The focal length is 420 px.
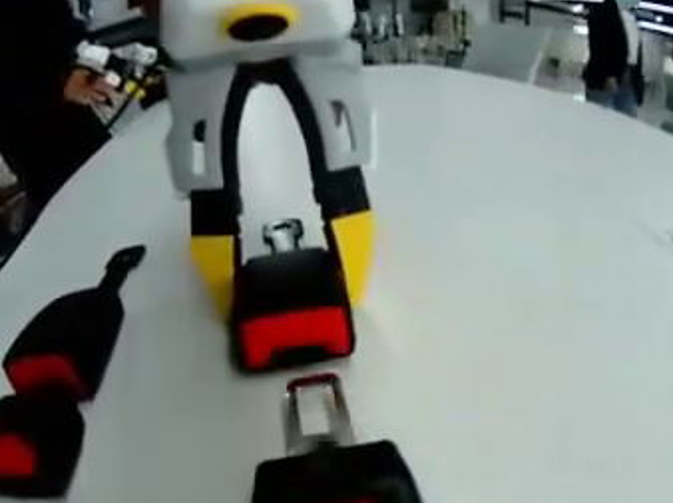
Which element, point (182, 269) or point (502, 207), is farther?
point (502, 207)

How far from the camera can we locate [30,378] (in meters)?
0.154

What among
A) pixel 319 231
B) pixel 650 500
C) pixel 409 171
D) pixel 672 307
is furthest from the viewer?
pixel 409 171

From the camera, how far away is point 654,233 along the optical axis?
0.925ft

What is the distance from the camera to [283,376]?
0.573 ft

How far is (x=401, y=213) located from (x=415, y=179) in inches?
3.05

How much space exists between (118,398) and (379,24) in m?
6.658

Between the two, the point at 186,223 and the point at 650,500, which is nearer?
the point at 650,500

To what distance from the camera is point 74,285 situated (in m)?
0.270

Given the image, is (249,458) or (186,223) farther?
(186,223)

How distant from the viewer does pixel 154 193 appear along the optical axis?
0.421 meters

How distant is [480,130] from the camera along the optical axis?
1.813ft

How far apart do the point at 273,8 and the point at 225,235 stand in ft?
0.338

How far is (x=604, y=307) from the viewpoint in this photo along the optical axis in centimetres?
20.2

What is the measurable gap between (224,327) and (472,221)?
0.622ft

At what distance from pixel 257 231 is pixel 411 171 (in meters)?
0.169

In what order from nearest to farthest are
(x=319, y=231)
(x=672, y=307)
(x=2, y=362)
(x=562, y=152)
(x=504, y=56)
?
1. (x=2, y=362)
2. (x=672, y=307)
3. (x=319, y=231)
4. (x=562, y=152)
5. (x=504, y=56)

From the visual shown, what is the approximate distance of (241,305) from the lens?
0.574 ft

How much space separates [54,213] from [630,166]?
0.728m

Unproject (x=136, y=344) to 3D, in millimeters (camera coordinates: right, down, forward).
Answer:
(-107, 46, 202)

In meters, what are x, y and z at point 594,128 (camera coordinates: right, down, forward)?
(0.459, -0.249, 0.640)

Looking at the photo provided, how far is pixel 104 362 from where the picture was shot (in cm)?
18.4

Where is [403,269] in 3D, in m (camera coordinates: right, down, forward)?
(0.039, 0.010, 0.243)
